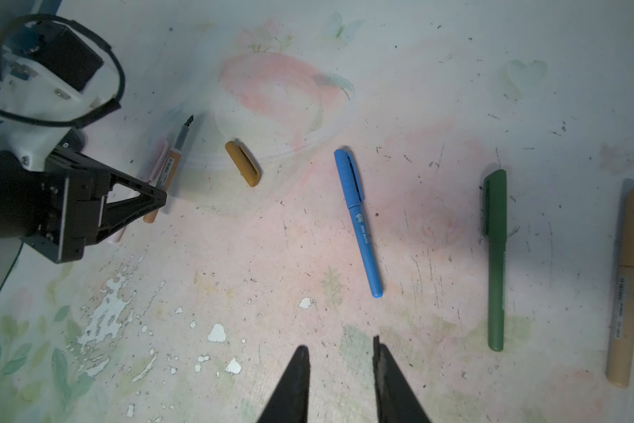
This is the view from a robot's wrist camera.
How far sideways must you move the gripper to be aligned with the blue pen seen at 357,219? (Unit: cm)
Answer: 2.1 right
Compute the depth of the blue pen seen at 357,219 in camera coordinates. (Unit: cm) Leave out the unit.
Answer: 22.3
